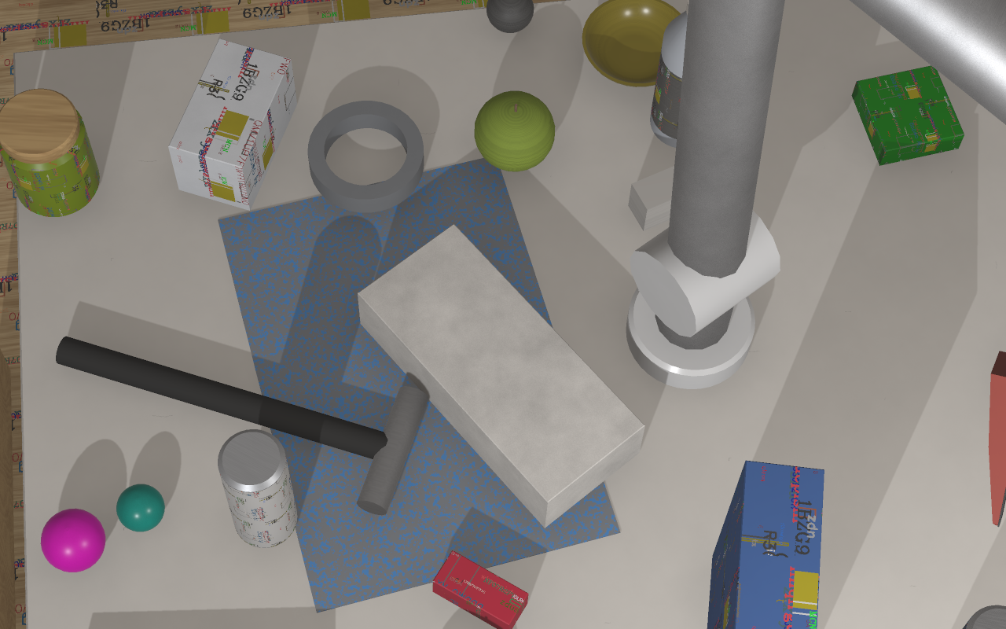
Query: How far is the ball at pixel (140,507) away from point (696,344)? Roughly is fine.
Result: 49 centimetres
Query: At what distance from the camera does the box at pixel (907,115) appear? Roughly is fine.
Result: 180 centimetres
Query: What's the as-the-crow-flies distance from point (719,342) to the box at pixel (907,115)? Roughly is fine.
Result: 30 centimetres
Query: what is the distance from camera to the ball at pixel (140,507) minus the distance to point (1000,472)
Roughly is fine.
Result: 23 centimetres
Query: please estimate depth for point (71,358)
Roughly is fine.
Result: 167 centimetres
